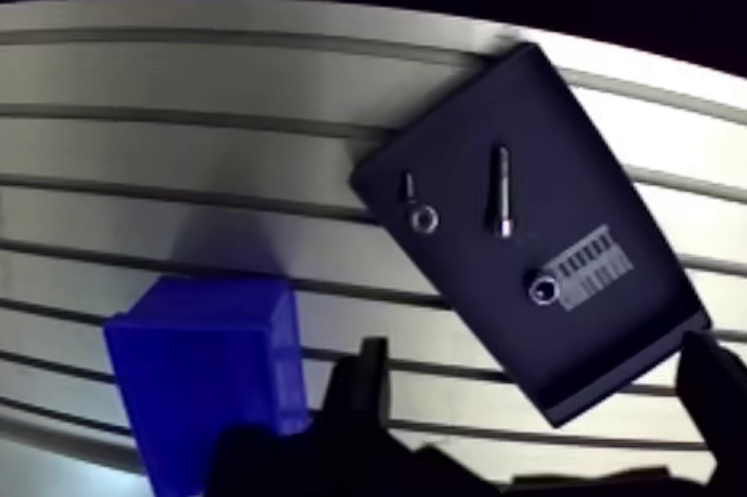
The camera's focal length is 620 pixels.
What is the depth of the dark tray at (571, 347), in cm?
37.6
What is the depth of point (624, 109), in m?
0.34
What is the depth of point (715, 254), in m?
0.37
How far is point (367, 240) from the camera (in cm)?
37.1
